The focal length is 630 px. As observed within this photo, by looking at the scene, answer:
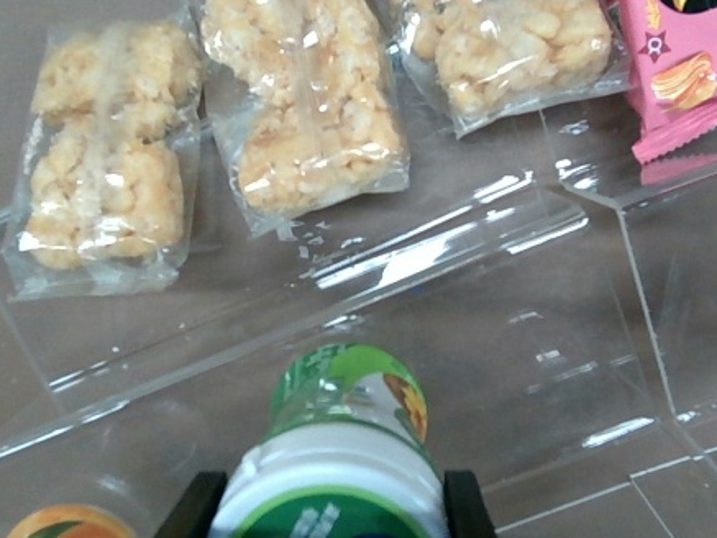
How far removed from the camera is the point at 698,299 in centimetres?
28.2

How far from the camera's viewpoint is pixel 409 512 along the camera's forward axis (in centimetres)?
12.2

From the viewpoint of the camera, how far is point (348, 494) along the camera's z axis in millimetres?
122

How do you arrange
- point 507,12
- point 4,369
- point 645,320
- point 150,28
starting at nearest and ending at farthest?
point 507,12
point 150,28
point 645,320
point 4,369

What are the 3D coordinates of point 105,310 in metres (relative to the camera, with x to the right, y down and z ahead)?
(-0.118, 0.020, 0.299)

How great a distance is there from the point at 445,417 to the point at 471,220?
0.10m

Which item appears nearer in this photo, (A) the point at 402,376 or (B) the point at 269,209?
(A) the point at 402,376

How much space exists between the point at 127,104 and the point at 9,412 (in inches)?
6.73

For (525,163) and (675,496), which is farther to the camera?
(675,496)

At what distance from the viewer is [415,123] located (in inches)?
10.72

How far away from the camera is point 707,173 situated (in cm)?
20.9

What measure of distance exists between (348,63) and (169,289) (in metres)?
0.14

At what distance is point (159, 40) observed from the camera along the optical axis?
0.25 metres

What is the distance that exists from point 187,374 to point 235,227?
2.98 inches

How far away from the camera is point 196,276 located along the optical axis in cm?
29.3

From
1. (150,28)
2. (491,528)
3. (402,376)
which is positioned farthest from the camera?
(150,28)

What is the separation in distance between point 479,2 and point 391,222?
99 millimetres

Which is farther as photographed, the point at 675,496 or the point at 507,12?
the point at 675,496

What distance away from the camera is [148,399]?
0.31m

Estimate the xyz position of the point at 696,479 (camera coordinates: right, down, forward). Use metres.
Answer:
(0.164, 0.103, 0.298)

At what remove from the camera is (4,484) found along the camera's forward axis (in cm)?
32.0

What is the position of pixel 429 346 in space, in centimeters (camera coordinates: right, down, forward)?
(3.3, 3.6, 29.3)
